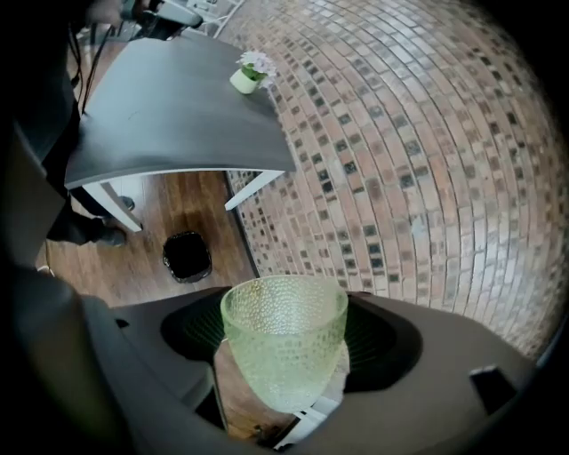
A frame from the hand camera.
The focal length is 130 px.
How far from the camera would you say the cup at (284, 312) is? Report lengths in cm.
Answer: 9.8 centimetres
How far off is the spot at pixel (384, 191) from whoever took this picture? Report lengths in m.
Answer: 0.417 metres
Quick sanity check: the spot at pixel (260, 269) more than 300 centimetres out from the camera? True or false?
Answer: false
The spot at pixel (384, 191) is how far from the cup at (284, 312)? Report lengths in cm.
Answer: 52.1 centimetres
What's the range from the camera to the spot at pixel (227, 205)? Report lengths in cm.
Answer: 113.2 centimetres
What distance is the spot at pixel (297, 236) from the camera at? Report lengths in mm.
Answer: 746 millimetres
